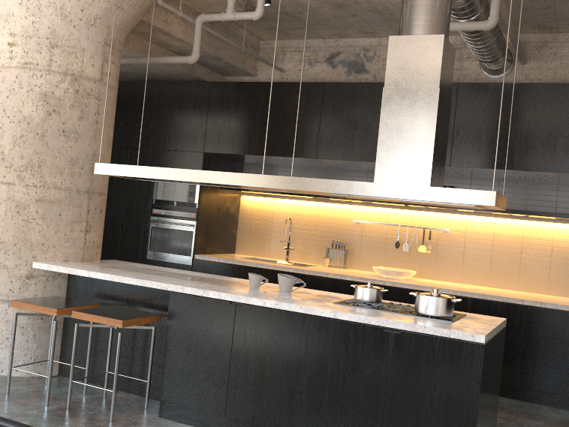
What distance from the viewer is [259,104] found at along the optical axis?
300 inches

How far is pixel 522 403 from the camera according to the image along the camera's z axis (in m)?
6.21

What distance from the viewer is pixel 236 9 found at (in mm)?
7092

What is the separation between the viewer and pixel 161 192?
8.15 metres

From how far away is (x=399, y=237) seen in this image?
7894 millimetres

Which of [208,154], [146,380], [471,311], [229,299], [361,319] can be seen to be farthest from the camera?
[208,154]

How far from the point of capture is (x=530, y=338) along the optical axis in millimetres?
6283

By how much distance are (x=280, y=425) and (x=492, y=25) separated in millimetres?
3501

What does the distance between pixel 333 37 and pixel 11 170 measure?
4476mm

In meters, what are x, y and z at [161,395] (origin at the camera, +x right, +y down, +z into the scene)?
(-0.87, 1.29, 4.72)

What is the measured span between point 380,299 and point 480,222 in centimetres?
322

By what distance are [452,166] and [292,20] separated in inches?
103

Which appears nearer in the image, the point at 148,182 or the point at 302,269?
the point at 302,269

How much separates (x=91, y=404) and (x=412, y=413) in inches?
93.5

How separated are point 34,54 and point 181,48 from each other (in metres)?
2.48

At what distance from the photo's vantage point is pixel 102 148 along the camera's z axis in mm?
5791

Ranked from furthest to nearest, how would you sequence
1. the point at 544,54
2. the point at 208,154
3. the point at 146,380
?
the point at 208,154
the point at 544,54
the point at 146,380

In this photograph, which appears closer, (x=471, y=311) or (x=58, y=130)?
(x=58, y=130)

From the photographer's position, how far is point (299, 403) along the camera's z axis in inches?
168

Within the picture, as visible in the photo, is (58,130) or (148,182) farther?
(148,182)

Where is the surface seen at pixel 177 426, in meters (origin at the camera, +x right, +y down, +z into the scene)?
(-0.74, 1.47, 4.58)

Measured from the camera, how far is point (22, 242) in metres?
5.41

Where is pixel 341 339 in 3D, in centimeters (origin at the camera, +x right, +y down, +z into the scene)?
(36, 79, 417)
